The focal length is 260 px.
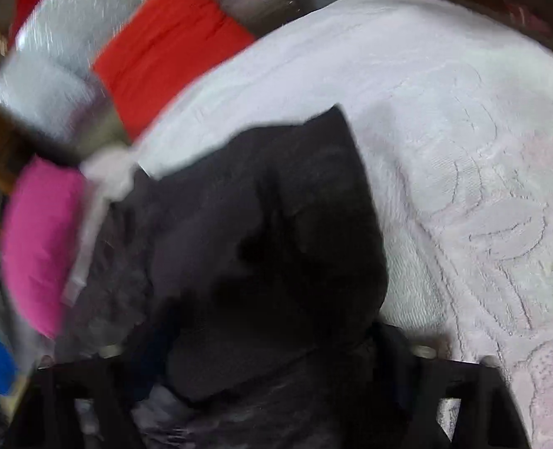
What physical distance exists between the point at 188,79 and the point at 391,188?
19.05 inches

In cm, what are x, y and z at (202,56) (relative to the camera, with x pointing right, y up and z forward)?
(-14.8, 35.1, 42.8)

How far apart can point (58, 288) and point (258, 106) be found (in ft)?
1.62

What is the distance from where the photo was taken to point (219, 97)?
305mm

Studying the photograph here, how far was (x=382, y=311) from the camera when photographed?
0.345 feet

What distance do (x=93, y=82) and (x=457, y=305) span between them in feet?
3.07

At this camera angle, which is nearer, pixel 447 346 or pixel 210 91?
pixel 447 346

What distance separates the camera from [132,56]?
459 mm

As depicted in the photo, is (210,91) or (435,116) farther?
(210,91)

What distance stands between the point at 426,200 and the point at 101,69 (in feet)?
2.65

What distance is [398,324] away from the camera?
0.323 ft

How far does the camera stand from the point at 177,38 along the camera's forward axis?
0.42m

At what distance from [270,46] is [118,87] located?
1.498 ft

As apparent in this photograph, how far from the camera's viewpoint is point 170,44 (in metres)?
0.43

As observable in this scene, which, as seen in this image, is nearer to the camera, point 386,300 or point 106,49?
point 386,300

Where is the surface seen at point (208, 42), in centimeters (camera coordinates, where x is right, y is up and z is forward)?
(-13.6, 38.2, 42.0)

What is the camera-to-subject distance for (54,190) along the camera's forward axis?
11.97 inches

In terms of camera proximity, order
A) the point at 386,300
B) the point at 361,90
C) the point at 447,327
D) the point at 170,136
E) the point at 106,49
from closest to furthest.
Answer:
the point at 447,327 → the point at 386,300 → the point at 361,90 → the point at 170,136 → the point at 106,49

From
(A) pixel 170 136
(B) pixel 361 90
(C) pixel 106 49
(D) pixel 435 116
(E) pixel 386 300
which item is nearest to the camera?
(E) pixel 386 300

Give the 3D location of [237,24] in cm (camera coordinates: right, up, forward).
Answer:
(-7.9, 44.2, 42.9)

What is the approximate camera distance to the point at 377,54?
181mm

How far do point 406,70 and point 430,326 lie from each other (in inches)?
7.22

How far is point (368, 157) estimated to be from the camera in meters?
0.14
